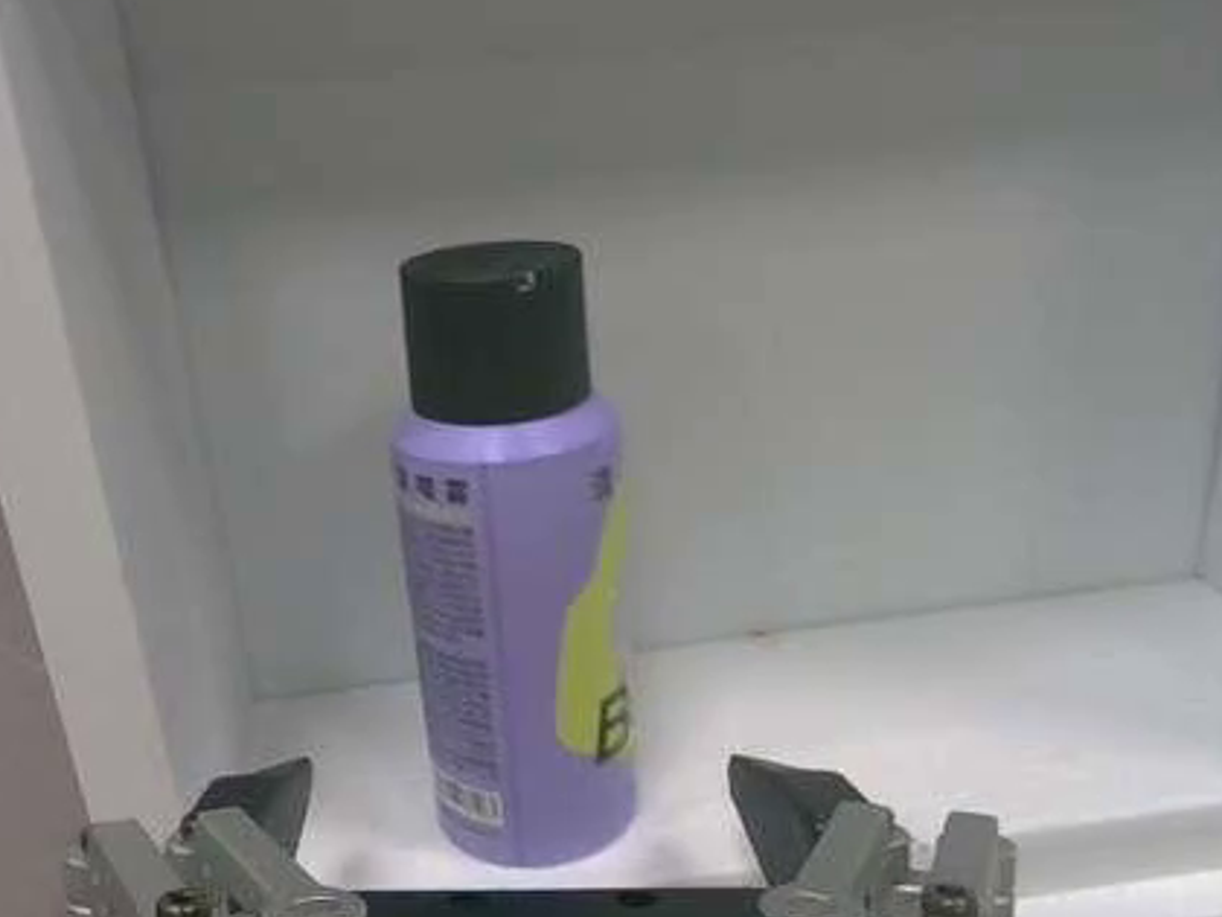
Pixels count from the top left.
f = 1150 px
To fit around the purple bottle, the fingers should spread 42 mm.
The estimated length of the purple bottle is 123 mm.
